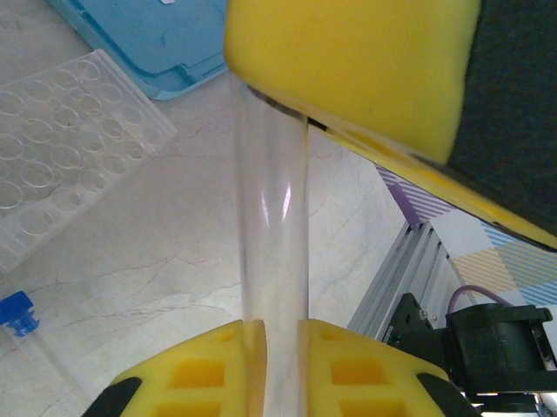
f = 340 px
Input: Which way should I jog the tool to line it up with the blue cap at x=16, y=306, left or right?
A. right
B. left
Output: B
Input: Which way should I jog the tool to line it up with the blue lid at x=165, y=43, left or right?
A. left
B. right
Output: A
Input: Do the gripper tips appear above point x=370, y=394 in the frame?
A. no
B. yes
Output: B
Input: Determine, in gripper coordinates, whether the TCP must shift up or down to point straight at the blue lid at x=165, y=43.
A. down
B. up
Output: B
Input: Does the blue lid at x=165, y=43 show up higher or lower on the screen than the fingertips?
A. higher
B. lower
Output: A
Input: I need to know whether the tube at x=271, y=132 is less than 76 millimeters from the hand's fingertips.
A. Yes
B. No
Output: A
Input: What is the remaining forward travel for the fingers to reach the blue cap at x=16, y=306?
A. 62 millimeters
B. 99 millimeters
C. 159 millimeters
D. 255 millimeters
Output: A
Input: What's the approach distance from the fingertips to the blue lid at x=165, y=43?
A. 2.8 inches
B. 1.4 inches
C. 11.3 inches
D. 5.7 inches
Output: C
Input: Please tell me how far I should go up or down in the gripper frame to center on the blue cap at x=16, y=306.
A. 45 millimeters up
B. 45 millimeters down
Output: B
